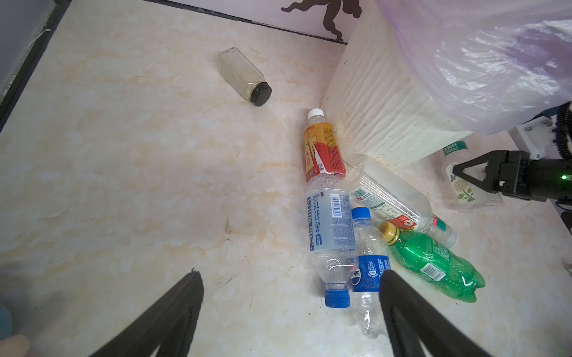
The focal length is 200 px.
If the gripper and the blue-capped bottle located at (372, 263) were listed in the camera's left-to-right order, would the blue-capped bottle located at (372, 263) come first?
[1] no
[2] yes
1
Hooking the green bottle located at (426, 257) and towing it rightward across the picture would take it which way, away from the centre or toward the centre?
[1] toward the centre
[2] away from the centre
2
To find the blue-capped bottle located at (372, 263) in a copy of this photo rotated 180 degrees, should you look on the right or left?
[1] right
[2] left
2
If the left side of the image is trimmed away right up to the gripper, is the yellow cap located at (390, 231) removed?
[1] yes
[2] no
2
